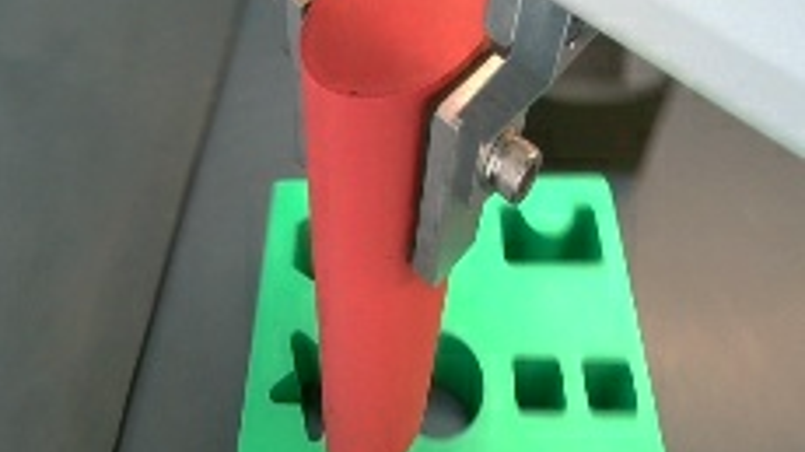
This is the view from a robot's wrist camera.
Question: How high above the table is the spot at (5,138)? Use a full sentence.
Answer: The spot at (5,138) is 10.2 centimetres above the table.

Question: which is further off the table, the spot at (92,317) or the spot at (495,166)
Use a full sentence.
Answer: The one that's higher is the spot at (495,166).

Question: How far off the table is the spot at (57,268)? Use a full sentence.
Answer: Relative to the table, the height of the spot at (57,268) is 5.9 centimetres.

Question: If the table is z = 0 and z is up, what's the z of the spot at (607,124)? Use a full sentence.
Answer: The spot at (607,124) is 3.9 centimetres above the table.

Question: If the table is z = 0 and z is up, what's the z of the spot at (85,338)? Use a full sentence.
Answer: Measured up from the table, the spot at (85,338) is at 3.5 centimetres.

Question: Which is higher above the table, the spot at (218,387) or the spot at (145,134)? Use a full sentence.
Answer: The one that's higher is the spot at (145,134).

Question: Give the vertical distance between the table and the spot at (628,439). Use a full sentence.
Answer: Relative to the table, the height of the spot at (628,439) is 4.9 centimetres.

